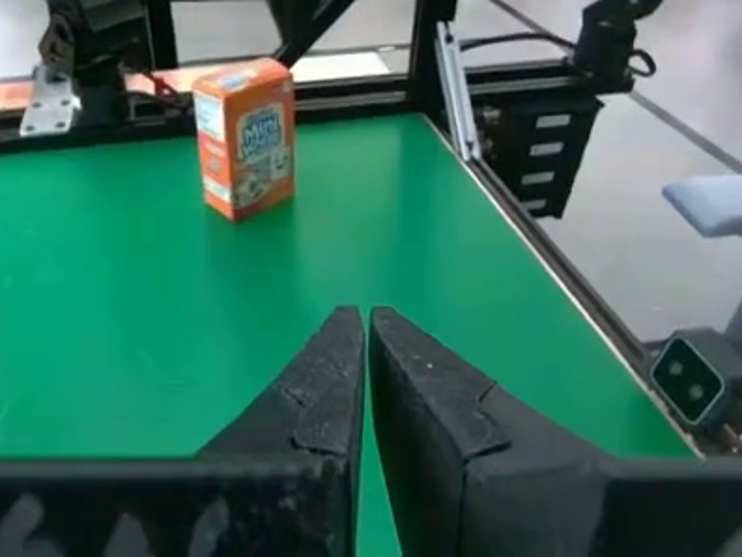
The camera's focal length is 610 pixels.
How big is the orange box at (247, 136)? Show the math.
Actual span ≈ 12.8 cm
Edge pixels: (240, 64), (255, 211)
Apparent span = √((255 − 240)² + (211 − 64)²) = 148 px
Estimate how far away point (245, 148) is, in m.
0.504
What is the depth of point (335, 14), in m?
0.617
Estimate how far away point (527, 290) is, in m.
0.476
